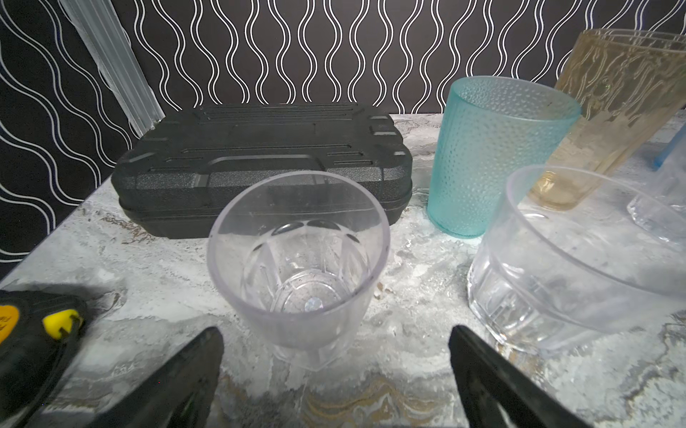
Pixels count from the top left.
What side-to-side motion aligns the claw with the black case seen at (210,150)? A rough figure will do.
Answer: 11 centimetres to the left
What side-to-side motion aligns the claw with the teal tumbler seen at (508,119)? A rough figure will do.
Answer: 10 centimetres to the right
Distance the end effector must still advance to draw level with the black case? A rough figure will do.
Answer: about 14 centimetres
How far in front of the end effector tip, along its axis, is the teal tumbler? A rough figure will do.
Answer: about 9 centimetres
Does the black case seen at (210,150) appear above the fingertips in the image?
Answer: yes
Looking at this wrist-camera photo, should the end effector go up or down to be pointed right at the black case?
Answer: up
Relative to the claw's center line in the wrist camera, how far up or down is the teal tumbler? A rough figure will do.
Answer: 6 centimetres up
